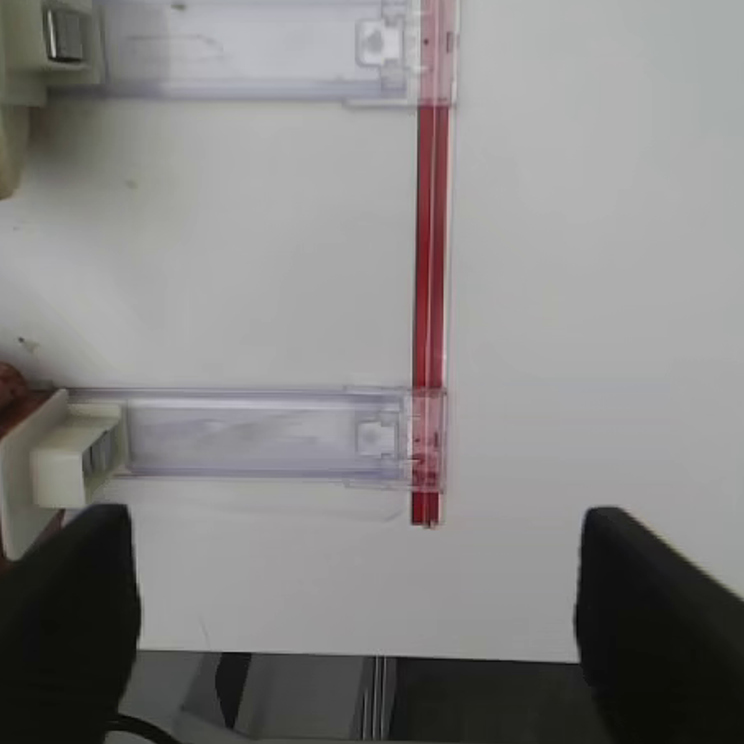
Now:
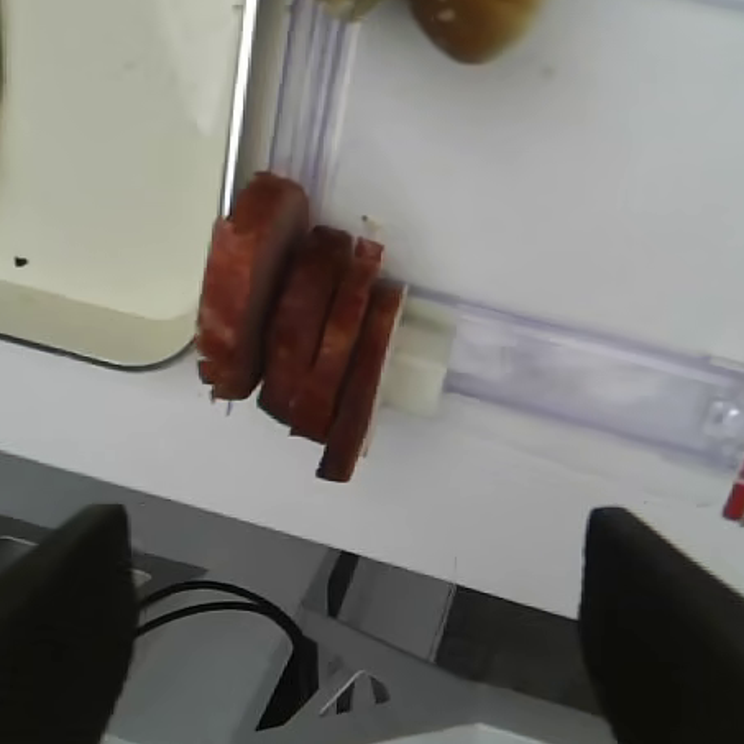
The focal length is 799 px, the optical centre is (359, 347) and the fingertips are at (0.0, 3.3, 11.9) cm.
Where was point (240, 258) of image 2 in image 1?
out of view
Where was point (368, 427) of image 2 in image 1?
[2, 530]
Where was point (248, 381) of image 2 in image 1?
out of view
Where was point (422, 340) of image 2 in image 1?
[75, 436]
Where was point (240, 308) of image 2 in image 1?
out of view
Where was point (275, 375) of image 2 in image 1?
out of view
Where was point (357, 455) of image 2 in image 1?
[4, 559]
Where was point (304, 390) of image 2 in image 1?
out of view
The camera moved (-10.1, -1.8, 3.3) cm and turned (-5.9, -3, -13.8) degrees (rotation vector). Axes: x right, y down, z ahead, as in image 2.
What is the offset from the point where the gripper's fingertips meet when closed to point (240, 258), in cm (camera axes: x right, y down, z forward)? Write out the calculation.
Same point in image 1: out of view, so can't triangulate
Estimated depth ≈ 19.5 cm
Right of the camera = (x − centre x) × depth ÷ focal length = (240 − 359) × 19.5 ÷ 799 = -2.9 cm
Down from the camera = (y − centre y) × depth ÷ focal length = (258 − 347) × 19.5 ÷ 799 = -2.2 cm
Offset = (right, down, depth) − fingertips = (-2.9, -2.2, 19.5) − (0.0, 3.3, 11.9) = (-2.9, -5.5, 7.6) cm
Would closing now pinch that exact spot? no
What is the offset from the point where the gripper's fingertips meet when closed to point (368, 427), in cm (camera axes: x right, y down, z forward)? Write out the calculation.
Same point in image 1: (2, 530)
Lens distortion: small
Corrected for the turn = (2, 530) rotated by (5.9, 3, 13.8) degrees = (33, 361)
Disparity in x = 33 − 368 = -335 px
Pixels from centre = 33 − 359 = -326 px
Depth = (focal length × move right − pixels from centre × move ahead) ÷ disparity = (799 × (-10.1) − (-326) × 3.3) ÷ (-335) = (-8069.9 − (-1075.8)) ÷ (-335) = -6994.1 ÷ (-335) = 20.9 cm
Right of the camera = (x − centre x) × depth ÷ focal length = (368 − 359) × 20.9 ÷ 799 = 0.2 cm
Down from the camera = (y − centre y) × depth ÷ focal length = (427 − 347) × 20.9 ÷ 799 = 2.1 cm
Offset = (right, down, depth) − fingertips = (0.2, 2.1, 20.9) − (0.0, 3.3, 11.9) = (0.2, -1.2, 9.0) cm
Would closing now pinch that exact spot? no
